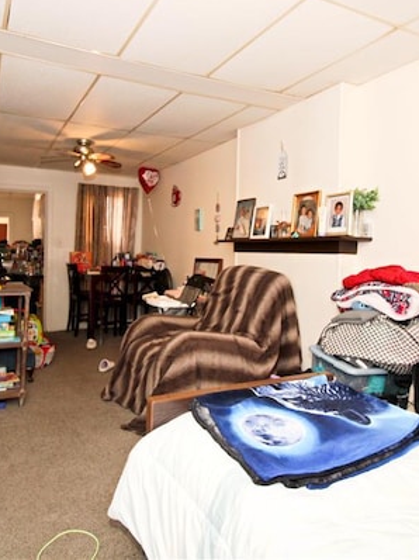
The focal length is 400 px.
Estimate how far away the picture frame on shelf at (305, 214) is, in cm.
294.7
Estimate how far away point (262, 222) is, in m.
3.402
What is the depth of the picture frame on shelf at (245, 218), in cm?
365.6
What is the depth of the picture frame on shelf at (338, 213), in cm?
268.3
